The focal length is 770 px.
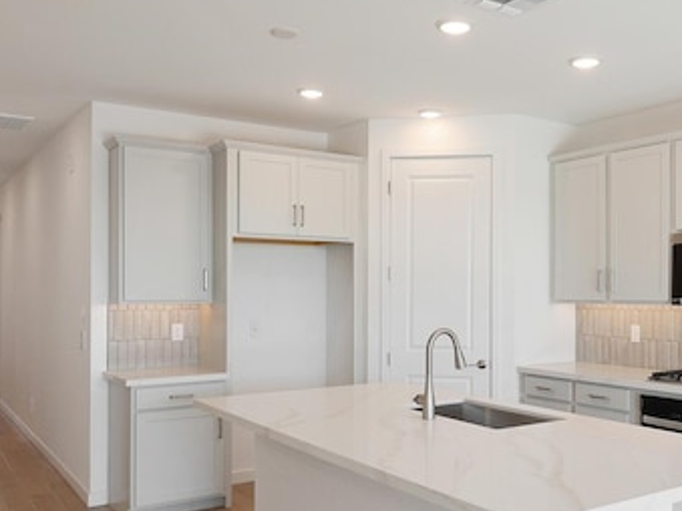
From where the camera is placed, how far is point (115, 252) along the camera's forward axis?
5.03 meters

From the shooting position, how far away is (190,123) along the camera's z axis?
17.8ft

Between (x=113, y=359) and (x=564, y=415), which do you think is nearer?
(x=564, y=415)

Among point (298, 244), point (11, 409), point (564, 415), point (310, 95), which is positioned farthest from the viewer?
point (11, 409)

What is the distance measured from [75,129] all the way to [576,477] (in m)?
4.51

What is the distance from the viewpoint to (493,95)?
4.58 m

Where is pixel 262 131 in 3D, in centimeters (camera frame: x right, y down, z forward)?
(-54, -88, 568)

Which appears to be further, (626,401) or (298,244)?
(298,244)

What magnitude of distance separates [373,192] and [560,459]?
326 centimetres

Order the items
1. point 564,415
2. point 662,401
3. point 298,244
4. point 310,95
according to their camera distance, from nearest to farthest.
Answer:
point 564,415 < point 662,401 < point 310,95 < point 298,244

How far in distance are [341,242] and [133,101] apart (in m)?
1.57

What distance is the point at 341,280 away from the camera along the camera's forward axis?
560 cm

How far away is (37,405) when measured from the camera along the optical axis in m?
7.01

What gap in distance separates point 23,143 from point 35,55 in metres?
2.70

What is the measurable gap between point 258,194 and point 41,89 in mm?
1346

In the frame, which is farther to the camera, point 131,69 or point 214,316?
point 214,316

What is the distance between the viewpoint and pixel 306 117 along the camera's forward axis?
5356 mm

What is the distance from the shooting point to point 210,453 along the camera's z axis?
489 cm

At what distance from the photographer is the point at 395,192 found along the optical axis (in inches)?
206

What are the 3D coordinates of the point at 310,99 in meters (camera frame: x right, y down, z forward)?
(-0.17, -0.95, 4.84)

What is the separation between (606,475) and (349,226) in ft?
11.5

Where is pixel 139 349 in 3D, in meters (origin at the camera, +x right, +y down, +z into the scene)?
(-1.31, 0.63, 5.28)

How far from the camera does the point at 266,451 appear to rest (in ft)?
12.1
